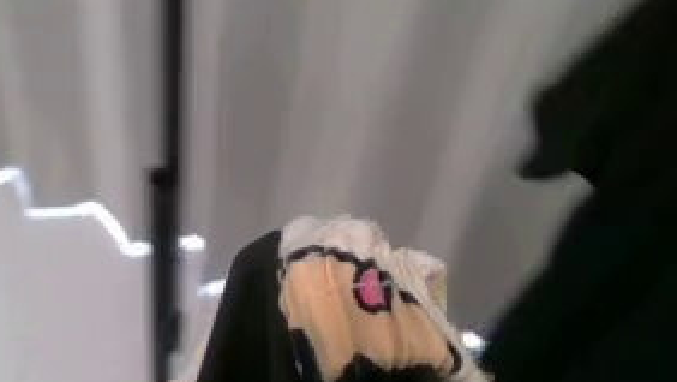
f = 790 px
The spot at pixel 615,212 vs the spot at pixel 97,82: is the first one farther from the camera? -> No.
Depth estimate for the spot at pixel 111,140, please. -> About 5.0 feet.
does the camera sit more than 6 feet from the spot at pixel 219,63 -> No.
